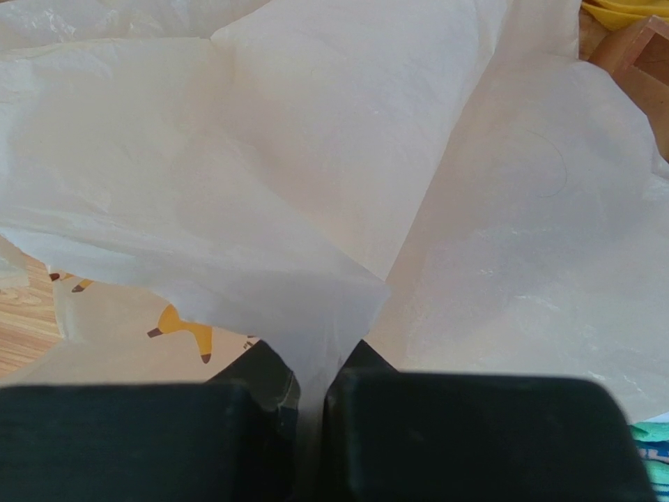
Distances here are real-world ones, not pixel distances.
<question>Quick check: how far is the spot at (654, 442) from the spot at (518, 106)? Reply in plain English.</question>
<answer>roughly 20.9 centimetres</answer>
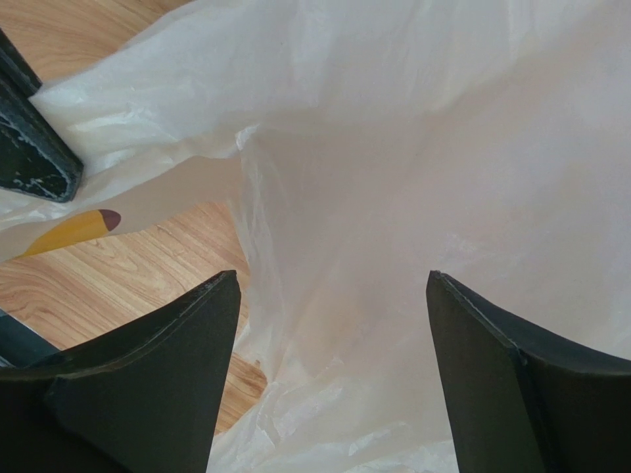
<question>Quick check: how far is the spot at (484, 420) from the spot at (98, 270)? Reply in plain English.</question>
<answer>roughly 30.7 centimetres</answer>
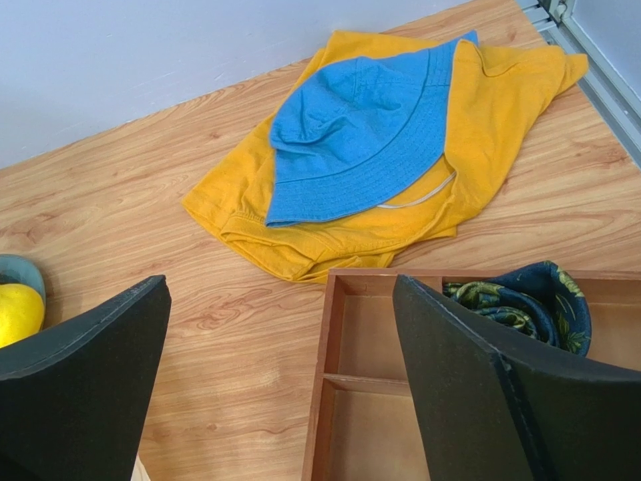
<question>Quick check: how far is the spot at (65, 200) from the spot at (101, 407)? Reply in plain English.</question>
<answer>roughly 57.1 centimetres</answer>
